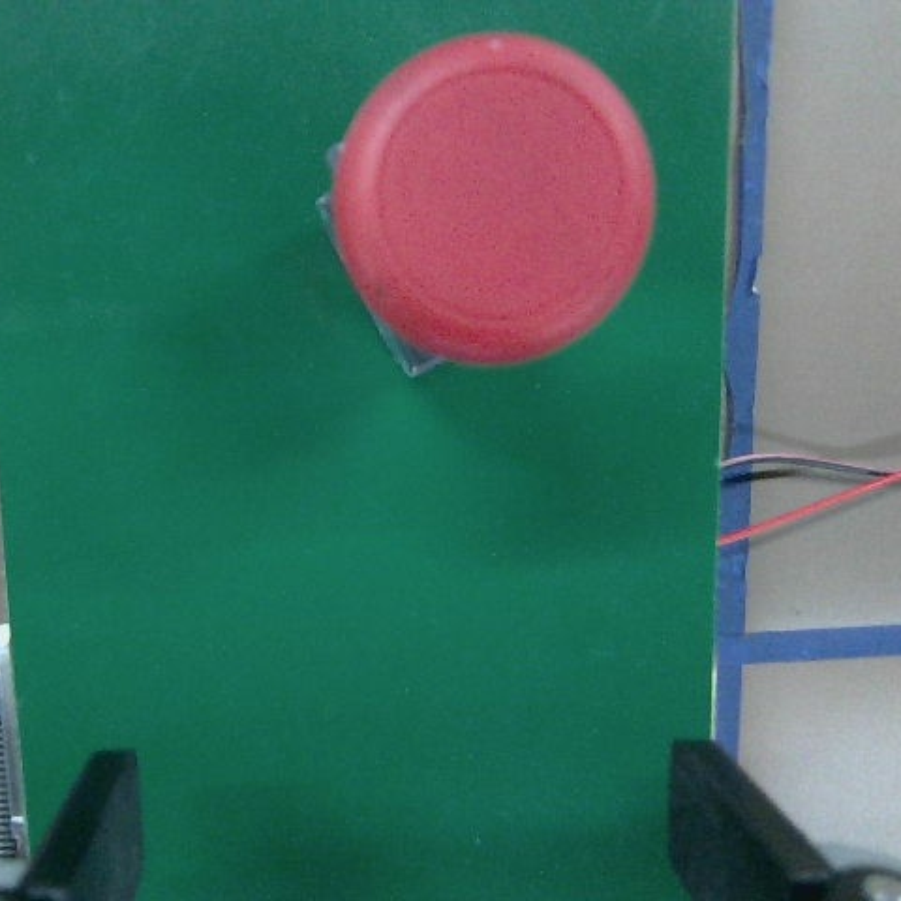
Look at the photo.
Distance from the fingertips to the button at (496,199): 10.1 cm.
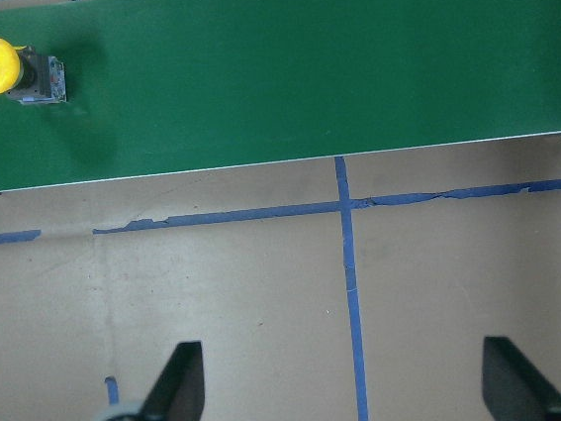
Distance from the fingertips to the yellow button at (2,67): 29.5 cm.
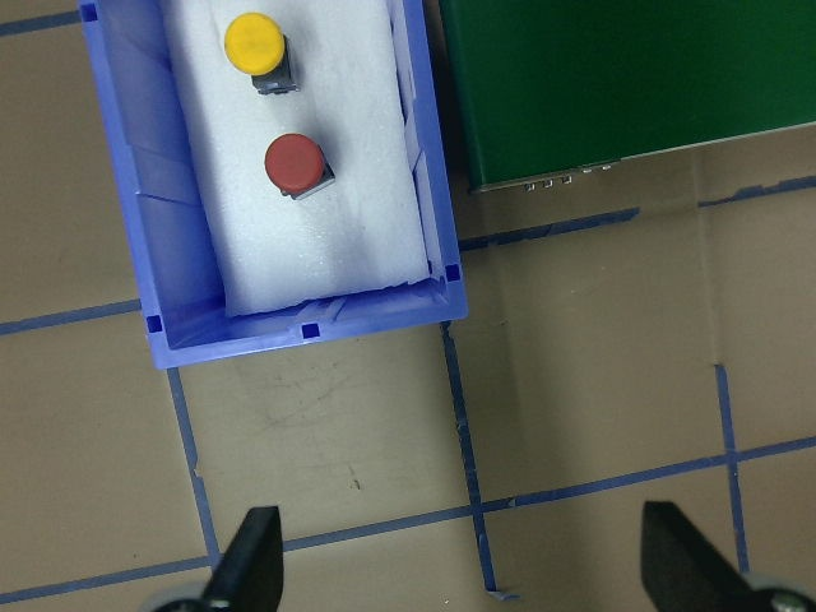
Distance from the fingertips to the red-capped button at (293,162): 29.3 cm.
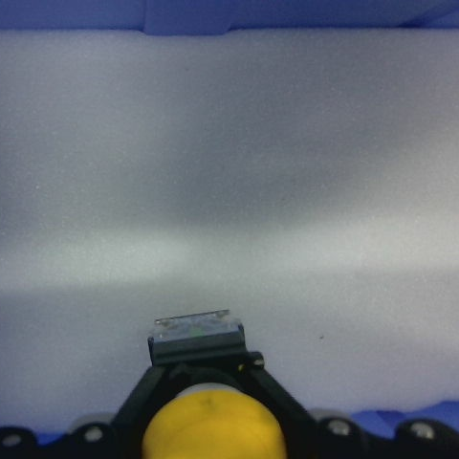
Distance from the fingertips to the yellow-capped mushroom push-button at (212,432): 4.7 cm.
